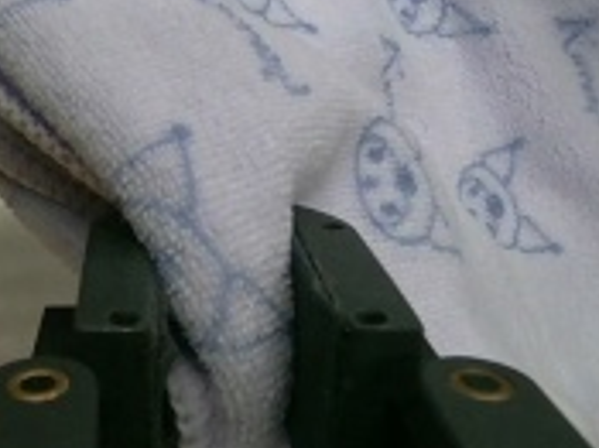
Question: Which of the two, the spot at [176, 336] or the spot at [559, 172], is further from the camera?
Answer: The spot at [559, 172] sits farther back.

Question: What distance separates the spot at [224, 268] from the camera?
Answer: Looks like 88mm.

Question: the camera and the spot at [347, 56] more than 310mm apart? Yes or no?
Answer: No

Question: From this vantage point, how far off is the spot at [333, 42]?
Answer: The camera is 132mm from the spot at [333, 42].

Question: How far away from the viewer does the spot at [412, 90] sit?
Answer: 153mm.

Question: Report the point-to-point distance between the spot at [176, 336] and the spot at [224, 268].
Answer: I get 11mm.

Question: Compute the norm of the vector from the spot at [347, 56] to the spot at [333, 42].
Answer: I'd say 3mm.

